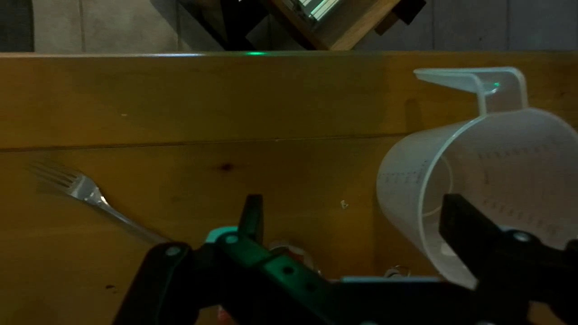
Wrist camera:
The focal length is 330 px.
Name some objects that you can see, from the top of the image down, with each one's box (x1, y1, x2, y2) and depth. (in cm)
dark gray mat: [0, 0, 34, 52]; 105.7 cm
clear plastic measuring cup: [377, 67, 578, 288]; 29.4 cm
silver metal fork: [30, 161, 171, 243]; 30.2 cm

